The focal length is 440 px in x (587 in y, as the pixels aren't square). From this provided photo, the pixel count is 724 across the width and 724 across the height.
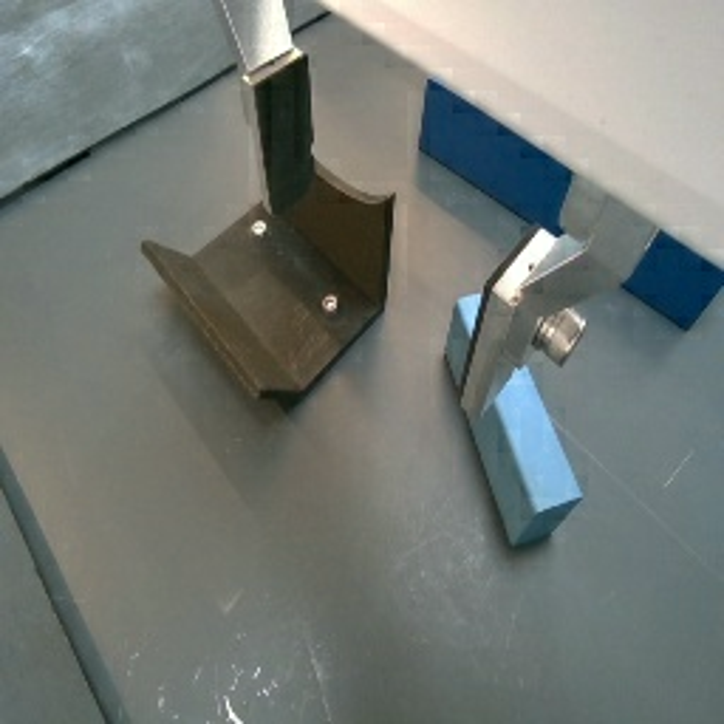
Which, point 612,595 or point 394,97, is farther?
point 394,97

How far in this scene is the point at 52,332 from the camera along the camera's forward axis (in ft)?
0.957

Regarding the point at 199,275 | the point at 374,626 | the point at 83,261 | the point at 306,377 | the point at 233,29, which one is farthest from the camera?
the point at 83,261

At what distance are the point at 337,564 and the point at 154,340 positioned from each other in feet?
0.539

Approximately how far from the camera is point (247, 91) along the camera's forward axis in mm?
155

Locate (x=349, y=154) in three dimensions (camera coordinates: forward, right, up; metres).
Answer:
(0.377, -0.004, 0.134)

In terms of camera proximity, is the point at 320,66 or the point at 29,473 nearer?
the point at 29,473

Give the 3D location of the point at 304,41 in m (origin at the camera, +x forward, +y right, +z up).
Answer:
(0.457, -0.052, 0.251)

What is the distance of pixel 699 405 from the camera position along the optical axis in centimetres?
27.4

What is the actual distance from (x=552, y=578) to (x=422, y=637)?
7.3 cm

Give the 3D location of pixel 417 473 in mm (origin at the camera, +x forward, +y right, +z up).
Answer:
(253, 36, -48)

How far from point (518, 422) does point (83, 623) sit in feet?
0.752

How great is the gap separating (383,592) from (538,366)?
0.488 feet

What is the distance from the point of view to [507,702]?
0.204 meters

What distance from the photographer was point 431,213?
0.346m

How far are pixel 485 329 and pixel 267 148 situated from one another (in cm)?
10.0

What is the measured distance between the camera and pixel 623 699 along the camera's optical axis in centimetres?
20.5

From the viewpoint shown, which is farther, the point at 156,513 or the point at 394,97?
the point at 394,97

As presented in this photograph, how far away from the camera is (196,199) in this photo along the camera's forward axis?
35.0cm

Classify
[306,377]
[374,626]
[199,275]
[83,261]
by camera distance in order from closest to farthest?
[374,626] → [306,377] → [199,275] → [83,261]

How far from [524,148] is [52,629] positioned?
0.355 m

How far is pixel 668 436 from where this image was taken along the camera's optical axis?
26.5 centimetres

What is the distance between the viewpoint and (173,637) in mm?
214
